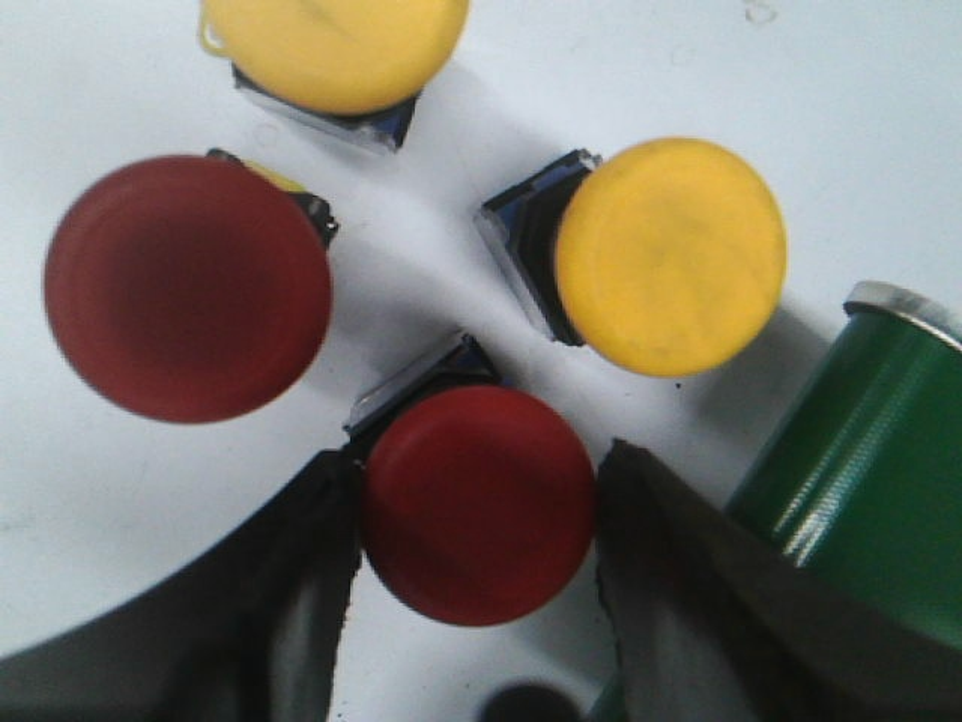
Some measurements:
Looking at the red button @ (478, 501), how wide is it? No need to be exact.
The red button @ (478, 501): about 4 centimeters.
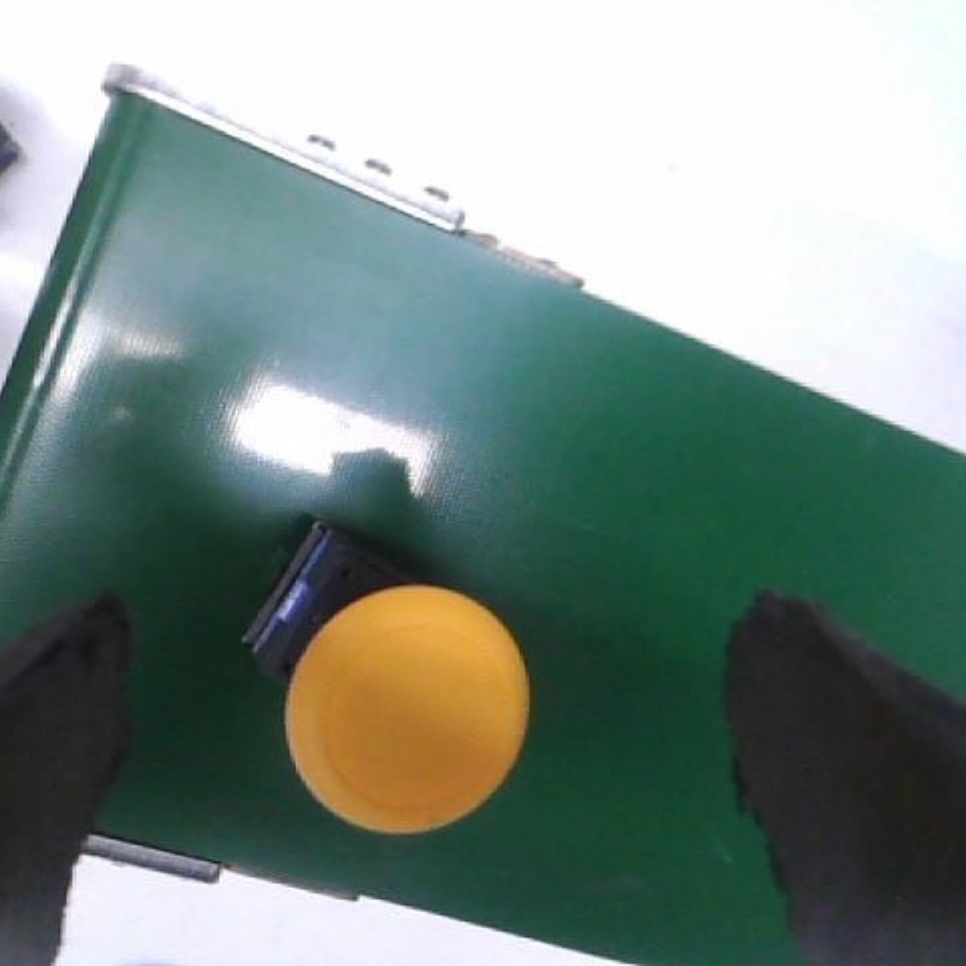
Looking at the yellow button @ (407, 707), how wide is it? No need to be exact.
The yellow button @ (407, 707): about 4 centimeters.
